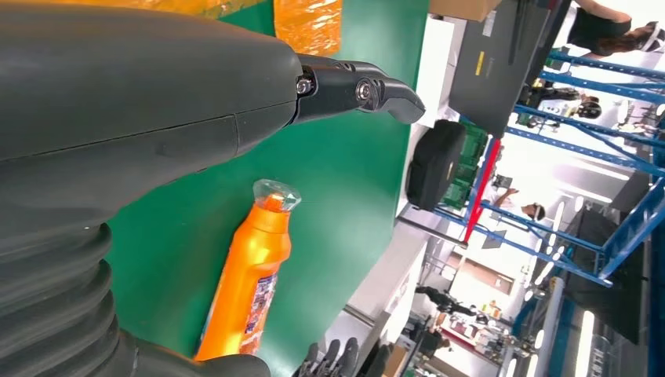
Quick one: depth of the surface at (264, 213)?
42.0cm

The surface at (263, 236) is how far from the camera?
41.8cm

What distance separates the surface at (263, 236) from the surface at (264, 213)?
2.8cm

